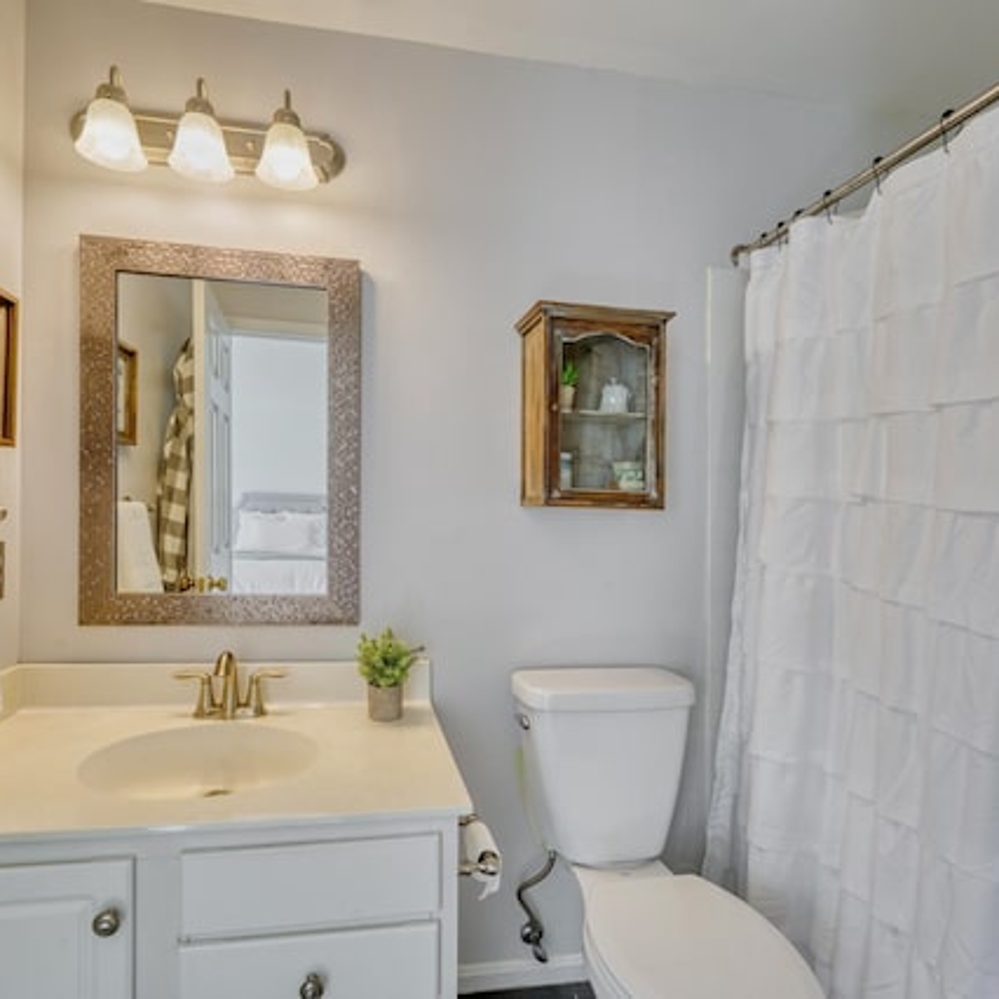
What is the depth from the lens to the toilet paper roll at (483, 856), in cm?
111.3
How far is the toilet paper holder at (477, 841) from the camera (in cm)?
109.0
